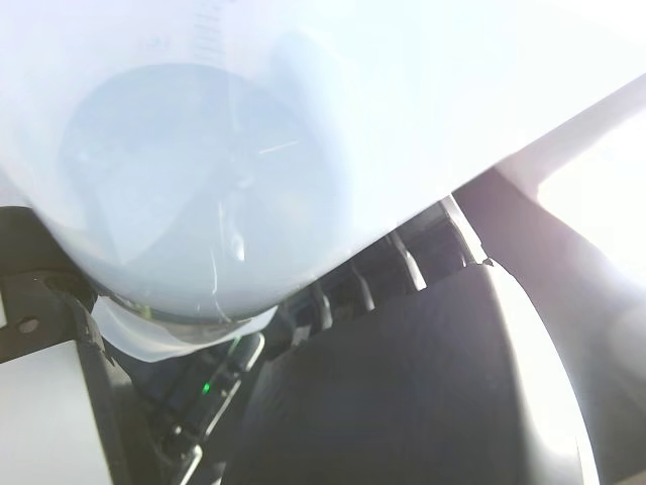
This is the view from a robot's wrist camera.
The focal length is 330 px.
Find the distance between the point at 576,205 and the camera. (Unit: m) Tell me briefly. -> 0.418 m, roughly.
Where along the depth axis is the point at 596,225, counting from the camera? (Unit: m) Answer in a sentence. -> Its depth is about 0.428 m.
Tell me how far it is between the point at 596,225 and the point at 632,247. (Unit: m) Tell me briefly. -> Estimated: 0.062 m.
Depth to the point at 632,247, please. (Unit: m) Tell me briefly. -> 0.433 m, roughly.
